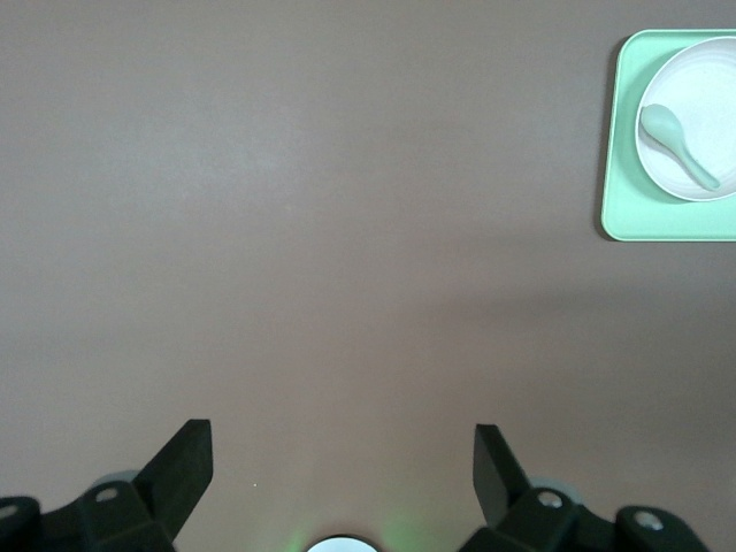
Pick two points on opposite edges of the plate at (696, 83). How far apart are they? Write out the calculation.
Actual size ≈ 18.8 cm
Edges: (685, 48), (685, 199)
Apparent size = 199 − 48 = 151 px
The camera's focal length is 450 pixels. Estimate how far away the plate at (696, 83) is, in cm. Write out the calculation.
Distance from the camera = focal length × actual size ÷ apparent size = 450 × 18.8 ÷ 151 = 56.0 cm
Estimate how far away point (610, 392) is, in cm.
66.3
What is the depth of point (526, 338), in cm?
64.7
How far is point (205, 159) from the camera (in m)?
0.60
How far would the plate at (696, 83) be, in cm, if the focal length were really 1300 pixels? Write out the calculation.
Distance from the camera = focal length × actual size ÷ apparent size = 1300 × 18.8 ÷ 151 = 161.9 cm
